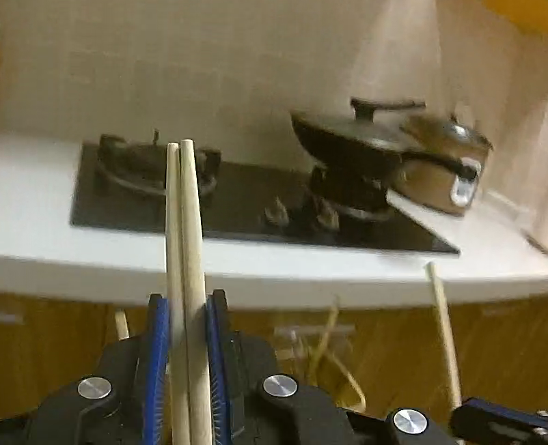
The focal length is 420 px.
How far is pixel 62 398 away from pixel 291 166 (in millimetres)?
1115

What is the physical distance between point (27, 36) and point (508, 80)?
1.596 meters

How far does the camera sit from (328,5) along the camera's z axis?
101.0cm

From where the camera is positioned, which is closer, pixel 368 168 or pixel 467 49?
pixel 368 168

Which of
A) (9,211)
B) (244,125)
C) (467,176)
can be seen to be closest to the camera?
(9,211)

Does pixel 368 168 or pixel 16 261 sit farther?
pixel 368 168

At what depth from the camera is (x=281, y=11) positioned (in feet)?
3.187

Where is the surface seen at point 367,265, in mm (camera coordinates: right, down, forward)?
(147, 67, 642)

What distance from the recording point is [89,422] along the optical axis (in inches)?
2.66

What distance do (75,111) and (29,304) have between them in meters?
0.605

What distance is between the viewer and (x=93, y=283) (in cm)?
44.0

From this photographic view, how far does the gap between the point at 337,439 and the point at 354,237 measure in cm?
66.7

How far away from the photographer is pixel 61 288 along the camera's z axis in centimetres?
42.7

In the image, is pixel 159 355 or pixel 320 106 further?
pixel 320 106

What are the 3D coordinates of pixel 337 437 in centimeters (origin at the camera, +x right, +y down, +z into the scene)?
(1.3, 4.0, 7.1)

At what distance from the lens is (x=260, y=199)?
0.775 m

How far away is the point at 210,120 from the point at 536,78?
1.226 meters

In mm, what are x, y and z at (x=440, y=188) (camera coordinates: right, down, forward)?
(461, -89, 1092)

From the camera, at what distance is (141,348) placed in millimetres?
93

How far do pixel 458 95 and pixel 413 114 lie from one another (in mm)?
259

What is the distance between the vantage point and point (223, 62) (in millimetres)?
971

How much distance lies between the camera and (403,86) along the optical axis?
3.943 ft

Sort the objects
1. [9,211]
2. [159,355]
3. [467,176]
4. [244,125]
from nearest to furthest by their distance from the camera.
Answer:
[159,355], [9,211], [467,176], [244,125]
